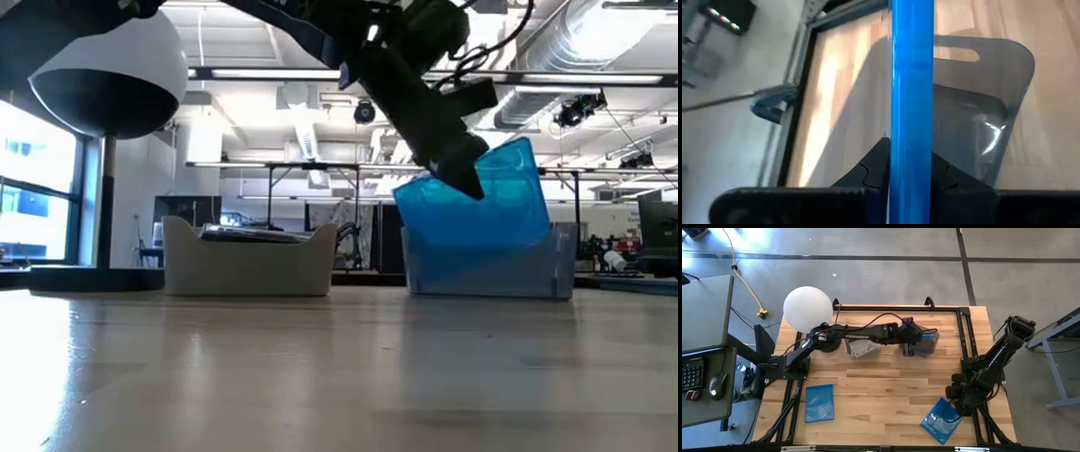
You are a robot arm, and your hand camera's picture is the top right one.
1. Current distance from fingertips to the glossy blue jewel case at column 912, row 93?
5.1 cm
